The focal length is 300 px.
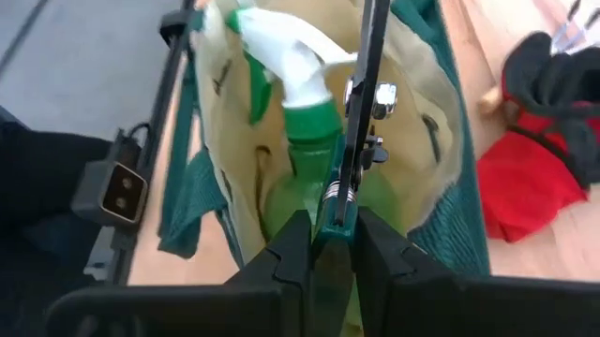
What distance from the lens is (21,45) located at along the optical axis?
6.067 feet

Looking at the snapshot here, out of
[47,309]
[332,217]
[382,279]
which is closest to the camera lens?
[382,279]

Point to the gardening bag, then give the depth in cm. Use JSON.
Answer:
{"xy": [448, 178], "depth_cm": 11.0}

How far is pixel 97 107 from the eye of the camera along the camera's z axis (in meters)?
1.490

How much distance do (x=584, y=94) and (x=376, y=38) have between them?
9.21 inches

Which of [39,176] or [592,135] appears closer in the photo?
[592,135]

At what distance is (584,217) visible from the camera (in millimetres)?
223

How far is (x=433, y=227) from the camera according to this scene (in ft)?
0.355

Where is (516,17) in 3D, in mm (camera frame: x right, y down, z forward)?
(232, -162, 319)

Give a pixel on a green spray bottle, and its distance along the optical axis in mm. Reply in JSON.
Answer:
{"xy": [305, 140], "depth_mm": 143}

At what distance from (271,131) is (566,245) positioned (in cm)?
22.8

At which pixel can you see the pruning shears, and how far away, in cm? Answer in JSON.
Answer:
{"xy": [357, 140], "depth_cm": 9.6}

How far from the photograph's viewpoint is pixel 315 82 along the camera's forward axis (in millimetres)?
139

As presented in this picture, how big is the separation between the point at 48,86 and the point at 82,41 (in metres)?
0.340

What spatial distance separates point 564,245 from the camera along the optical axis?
21.7 centimetres

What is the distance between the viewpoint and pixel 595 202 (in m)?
0.226

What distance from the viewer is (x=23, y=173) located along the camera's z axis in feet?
1.960

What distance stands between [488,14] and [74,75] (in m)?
1.955

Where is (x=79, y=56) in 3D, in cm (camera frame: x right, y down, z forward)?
(-123.2, -64.4, 170.3)

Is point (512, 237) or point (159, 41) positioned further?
point (159, 41)
